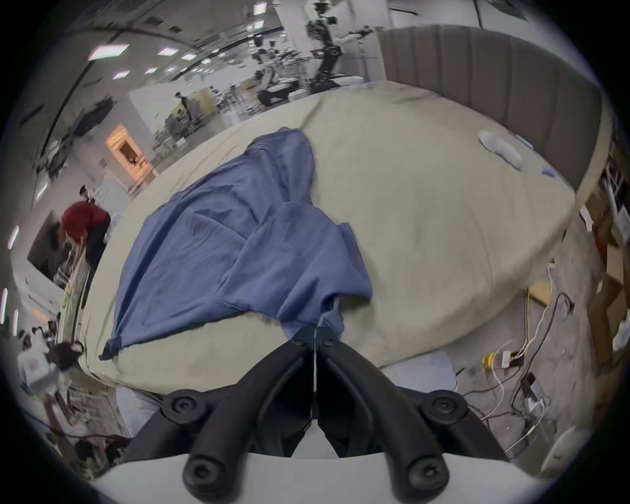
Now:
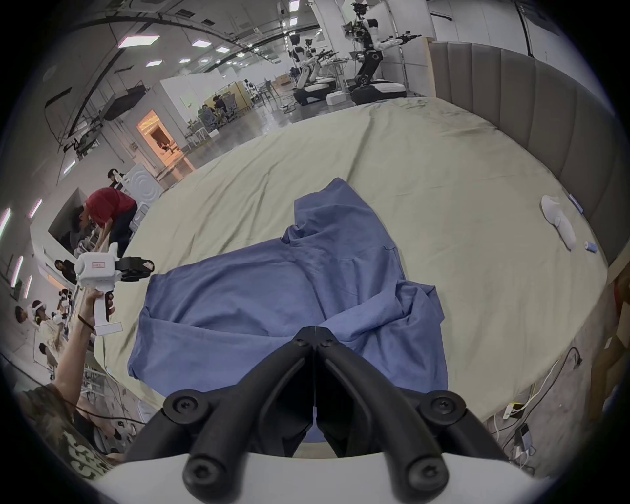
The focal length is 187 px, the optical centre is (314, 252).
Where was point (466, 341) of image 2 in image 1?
[409, 236]
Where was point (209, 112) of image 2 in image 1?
[175, 121]
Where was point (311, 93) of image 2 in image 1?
[274, 94]
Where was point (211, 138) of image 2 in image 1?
[178, 147]
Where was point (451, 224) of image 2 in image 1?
[383, 155]
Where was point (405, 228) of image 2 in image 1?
[338, 164]
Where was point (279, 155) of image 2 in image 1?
[237, 140]
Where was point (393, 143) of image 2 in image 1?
[336, 114]
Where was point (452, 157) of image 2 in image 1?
[389, 116]
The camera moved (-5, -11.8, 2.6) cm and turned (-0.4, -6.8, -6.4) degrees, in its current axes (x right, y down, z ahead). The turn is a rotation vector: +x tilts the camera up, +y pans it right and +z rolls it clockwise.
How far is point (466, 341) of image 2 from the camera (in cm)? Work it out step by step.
In image 1: (409, 236)
Lens distortion: too large to triangulate
Estimated depth ≈ 16.4 cm
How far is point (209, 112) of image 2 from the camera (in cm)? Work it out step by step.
In image 1: (175, 121)
Lens distortion: too large to triangulate
Estimated depth ≈ 439.7 cm
